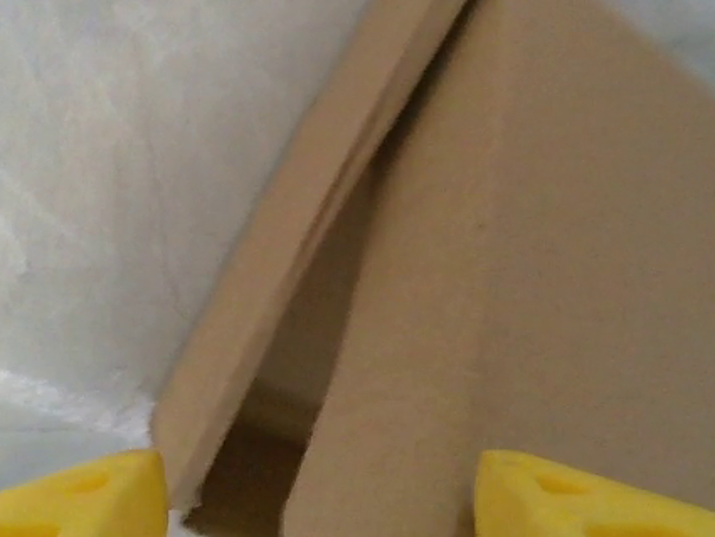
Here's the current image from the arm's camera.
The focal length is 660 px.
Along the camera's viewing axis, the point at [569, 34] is 0.15 m out.
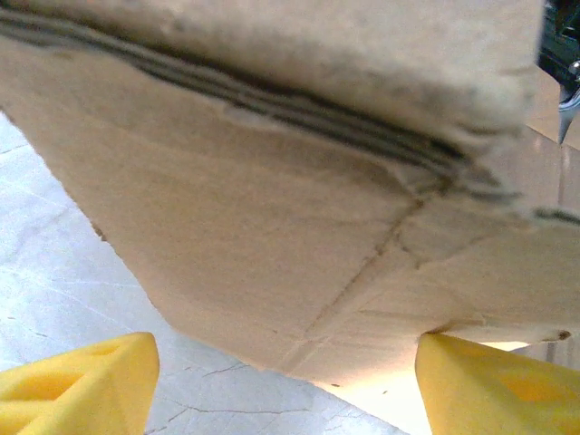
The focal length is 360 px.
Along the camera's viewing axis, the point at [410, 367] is 0.12 m out.
